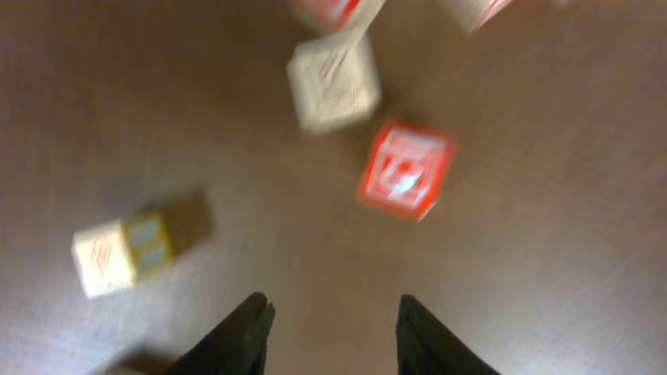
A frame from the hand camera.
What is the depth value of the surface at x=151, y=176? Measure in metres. ~0.195 m
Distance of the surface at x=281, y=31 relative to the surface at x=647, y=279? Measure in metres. ~0.211 m
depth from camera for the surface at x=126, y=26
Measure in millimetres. ~190 mm
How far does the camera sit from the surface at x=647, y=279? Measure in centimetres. ~15.4 cm
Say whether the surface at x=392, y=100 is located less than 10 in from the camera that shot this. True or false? true
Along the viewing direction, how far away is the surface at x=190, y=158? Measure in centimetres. ~18.9 cm
